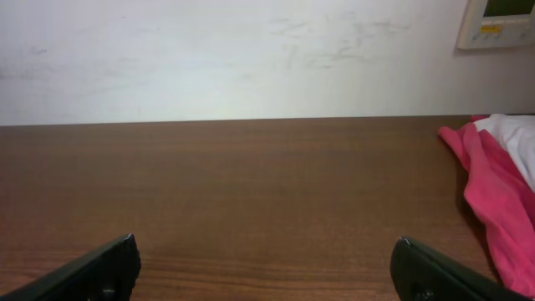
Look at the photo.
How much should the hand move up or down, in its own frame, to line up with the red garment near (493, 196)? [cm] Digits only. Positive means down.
12.7

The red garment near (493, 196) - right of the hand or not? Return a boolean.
True

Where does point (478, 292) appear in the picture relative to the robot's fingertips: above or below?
Below

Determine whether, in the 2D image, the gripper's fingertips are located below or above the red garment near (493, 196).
Below

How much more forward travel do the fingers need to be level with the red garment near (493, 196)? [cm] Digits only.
21.8

